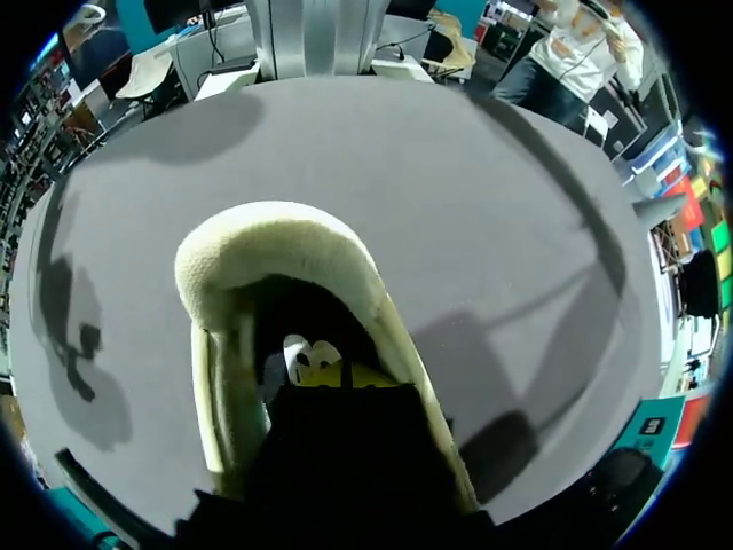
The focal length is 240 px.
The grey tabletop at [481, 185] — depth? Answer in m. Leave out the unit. 0.208
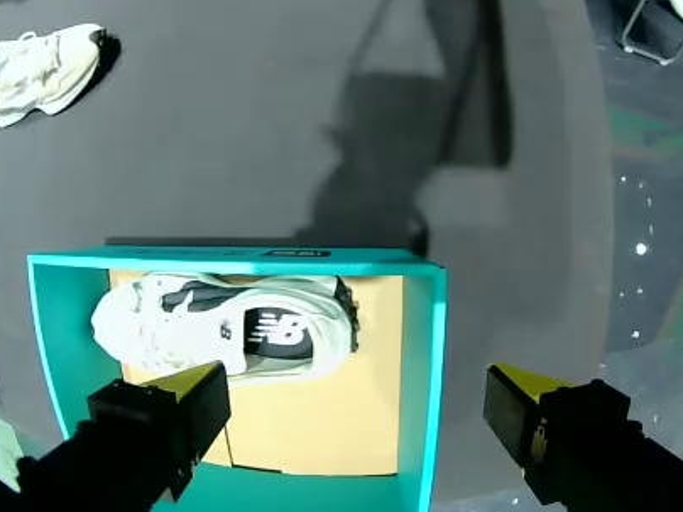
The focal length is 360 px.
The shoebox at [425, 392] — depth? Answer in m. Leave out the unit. 0.263
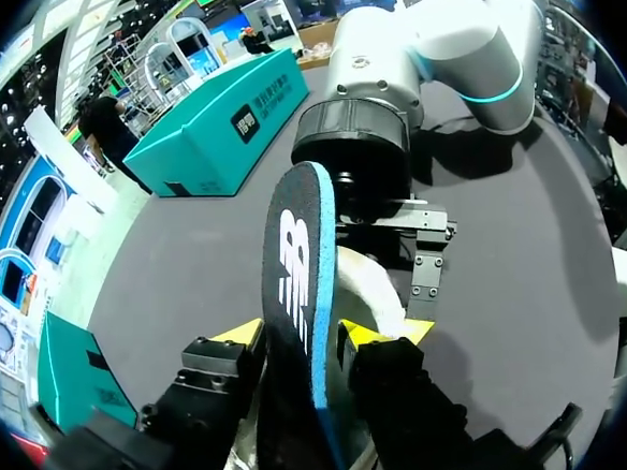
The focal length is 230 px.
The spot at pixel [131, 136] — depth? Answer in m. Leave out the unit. 1.387
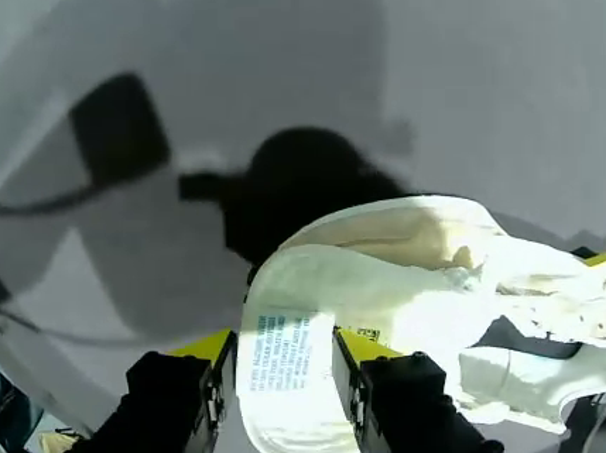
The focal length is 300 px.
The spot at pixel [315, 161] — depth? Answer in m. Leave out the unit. 0.171
